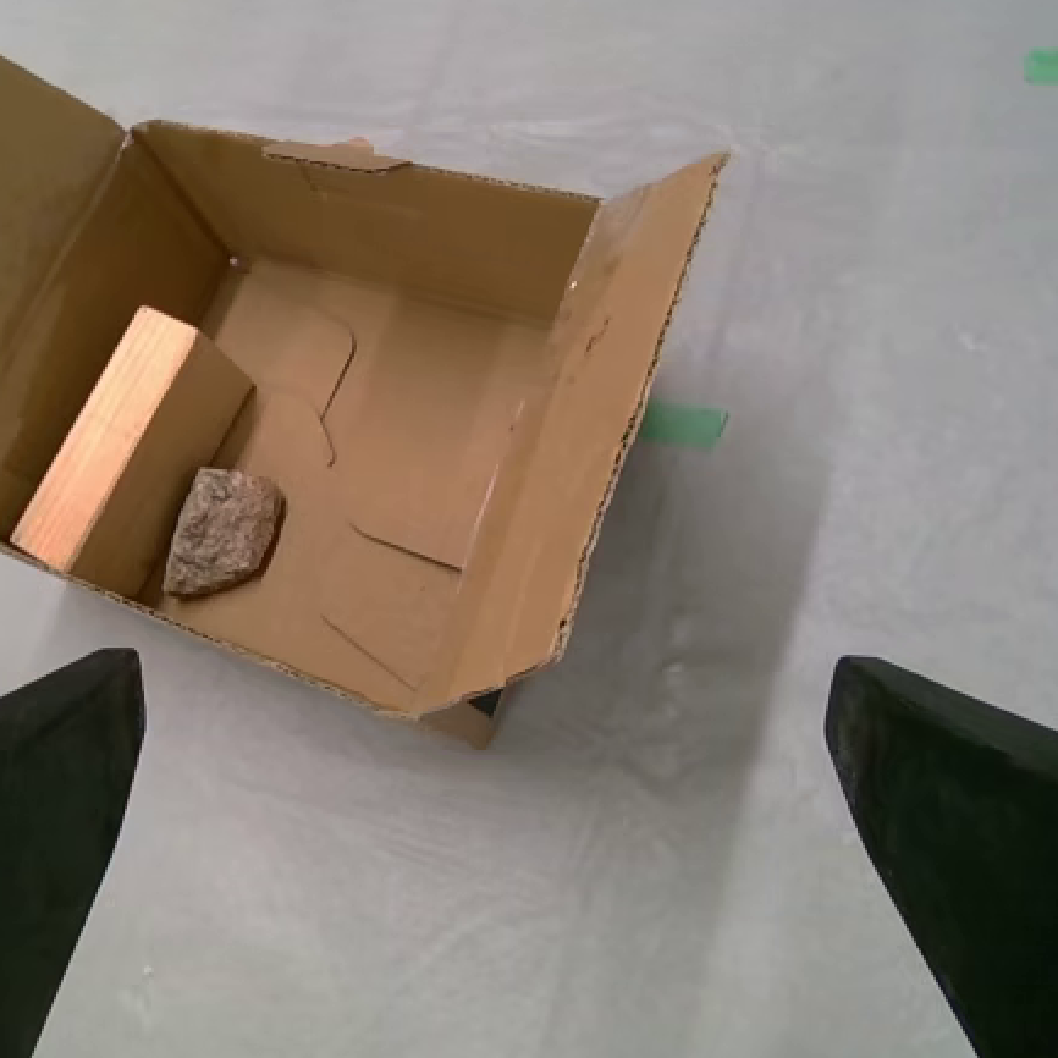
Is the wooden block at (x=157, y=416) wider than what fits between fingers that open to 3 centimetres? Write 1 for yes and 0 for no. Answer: 1
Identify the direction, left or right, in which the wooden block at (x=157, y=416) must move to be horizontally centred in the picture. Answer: right
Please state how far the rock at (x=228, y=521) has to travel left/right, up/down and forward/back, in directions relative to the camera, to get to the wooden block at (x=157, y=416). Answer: 2.9 centimetres to the left, 4.7 centimetres up, 1.4 centimetres back
